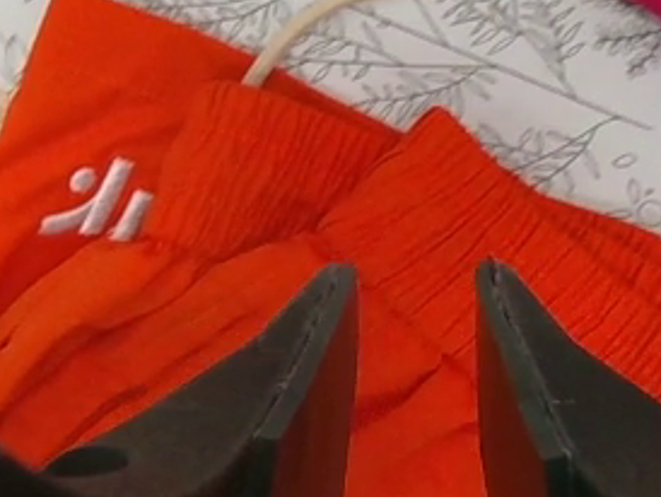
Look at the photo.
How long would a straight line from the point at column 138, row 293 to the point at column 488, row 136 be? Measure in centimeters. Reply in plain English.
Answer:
It's about 10.6 cm.
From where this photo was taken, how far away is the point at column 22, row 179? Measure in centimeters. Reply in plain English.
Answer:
Close to 26.6 cm.
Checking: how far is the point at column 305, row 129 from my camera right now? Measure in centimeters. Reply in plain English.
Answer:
The point at column 305, row 129 sits about 25.6 cm away.
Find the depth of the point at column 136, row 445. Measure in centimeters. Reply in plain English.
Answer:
8.1 cm, roughly.
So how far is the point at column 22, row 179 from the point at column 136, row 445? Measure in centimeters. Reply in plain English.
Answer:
Roughly 19.9 cm in a straight line.
